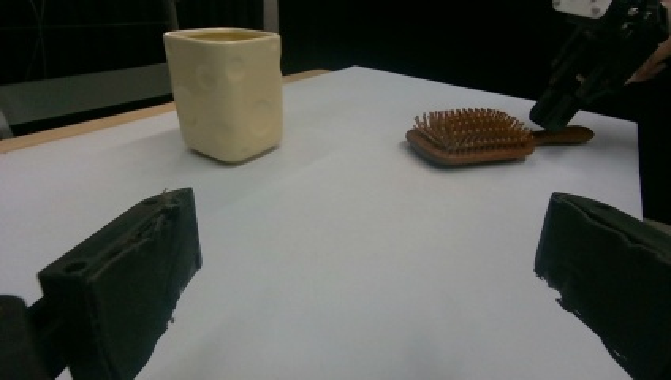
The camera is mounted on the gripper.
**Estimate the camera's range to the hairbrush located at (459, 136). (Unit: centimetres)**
34.4 centimetres

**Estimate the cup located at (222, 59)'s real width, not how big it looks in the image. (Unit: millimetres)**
96 millimetres

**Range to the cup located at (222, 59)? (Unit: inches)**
10.7 inches

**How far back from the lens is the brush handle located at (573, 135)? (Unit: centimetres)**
40.9 centimetres

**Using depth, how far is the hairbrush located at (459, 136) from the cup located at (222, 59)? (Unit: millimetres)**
232 millimetres

